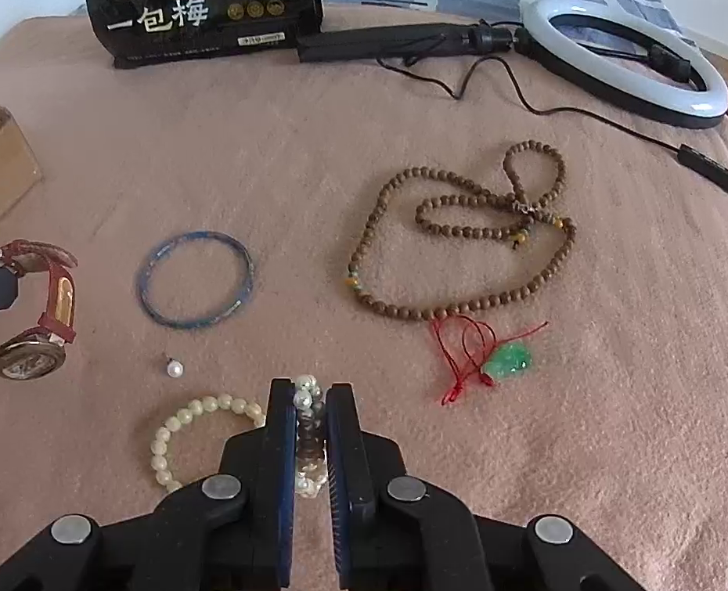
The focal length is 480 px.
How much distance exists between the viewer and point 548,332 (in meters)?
0.250

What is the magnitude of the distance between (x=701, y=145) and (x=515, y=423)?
0.338 m

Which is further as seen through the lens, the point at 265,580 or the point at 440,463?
the point at 440,463

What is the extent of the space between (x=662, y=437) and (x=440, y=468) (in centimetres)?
12.4

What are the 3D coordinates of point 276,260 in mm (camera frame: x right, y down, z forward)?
(-51, -21, 279)

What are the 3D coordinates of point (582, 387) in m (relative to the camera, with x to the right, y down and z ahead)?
(0.115, 0.049, 0.231)

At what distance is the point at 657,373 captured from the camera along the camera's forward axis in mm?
234

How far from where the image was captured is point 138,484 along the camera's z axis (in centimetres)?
20.3

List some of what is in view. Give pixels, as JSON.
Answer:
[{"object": "pearl necklace", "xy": [308, 433]}]

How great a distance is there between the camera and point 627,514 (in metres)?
0.193

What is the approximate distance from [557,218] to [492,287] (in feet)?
0.225

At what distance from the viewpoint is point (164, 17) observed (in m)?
0.391

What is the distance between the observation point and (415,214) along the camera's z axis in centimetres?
29.4

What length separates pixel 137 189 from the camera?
0.317 meters

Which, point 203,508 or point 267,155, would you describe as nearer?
point 203,508

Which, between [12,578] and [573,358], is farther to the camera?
[573,358]

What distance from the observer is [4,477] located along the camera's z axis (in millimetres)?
195

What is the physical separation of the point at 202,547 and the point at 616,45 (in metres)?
0.625
